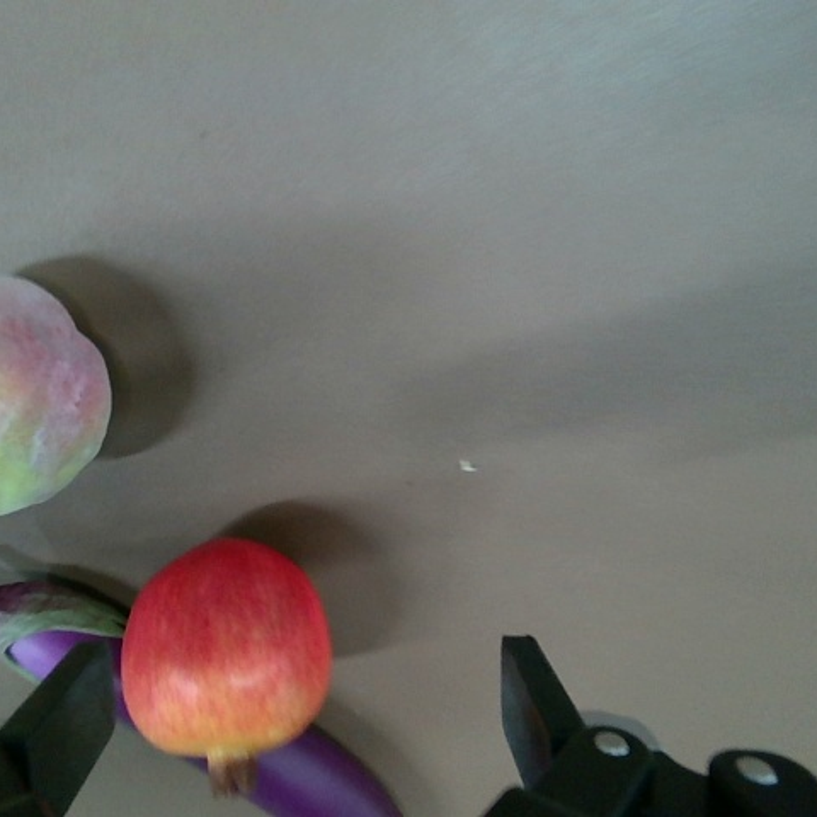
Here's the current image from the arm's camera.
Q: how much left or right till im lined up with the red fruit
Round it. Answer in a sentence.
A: With respect to the gripper tips, the lateral displacement of the red fruit is 3 cm to the left.
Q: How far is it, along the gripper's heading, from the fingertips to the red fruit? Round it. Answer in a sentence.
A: In the gripper's forward direction, the gap from the tips to the red fruit measures 6 cm.
